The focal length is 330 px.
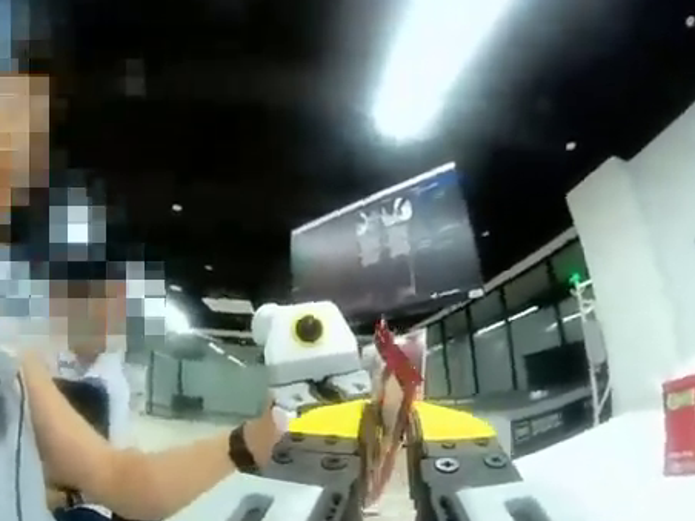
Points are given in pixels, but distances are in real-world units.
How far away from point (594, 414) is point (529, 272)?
232.5cm

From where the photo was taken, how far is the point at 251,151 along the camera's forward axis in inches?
90.00

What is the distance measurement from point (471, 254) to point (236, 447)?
58.6cm

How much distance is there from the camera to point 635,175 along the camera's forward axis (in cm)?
186.9

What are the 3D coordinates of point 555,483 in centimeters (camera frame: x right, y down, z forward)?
(37.0, 43.1, 40.9)

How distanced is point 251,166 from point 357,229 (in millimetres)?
1832

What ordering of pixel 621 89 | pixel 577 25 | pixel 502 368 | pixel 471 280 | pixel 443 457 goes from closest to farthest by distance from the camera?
1. pixel 443 457
2. pixel 471 280
3. pixel 577 25
4. pixel 621 89
5. pixel 502 368

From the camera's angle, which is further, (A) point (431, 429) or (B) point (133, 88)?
(B) point (133, 88)

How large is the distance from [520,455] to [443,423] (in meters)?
2.28

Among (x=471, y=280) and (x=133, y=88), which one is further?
(x=133, y=88)

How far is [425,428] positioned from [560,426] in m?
2.53

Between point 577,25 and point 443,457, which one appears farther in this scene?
point 577,25

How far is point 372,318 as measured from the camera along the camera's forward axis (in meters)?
0.81

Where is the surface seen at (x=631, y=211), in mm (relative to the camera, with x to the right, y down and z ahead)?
(2204, -373, 1811)

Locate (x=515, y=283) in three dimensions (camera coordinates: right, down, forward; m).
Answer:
(2.253, 0.331, 3.965)

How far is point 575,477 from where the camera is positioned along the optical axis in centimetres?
40.1

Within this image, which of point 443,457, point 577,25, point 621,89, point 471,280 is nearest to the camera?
point 443,457

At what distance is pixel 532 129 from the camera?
193.8cm

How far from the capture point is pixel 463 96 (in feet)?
5.83

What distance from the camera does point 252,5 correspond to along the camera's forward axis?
4.258 ft

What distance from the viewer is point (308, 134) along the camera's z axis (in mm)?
2152

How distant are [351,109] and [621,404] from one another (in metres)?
3.03

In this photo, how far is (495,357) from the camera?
413.2 cm
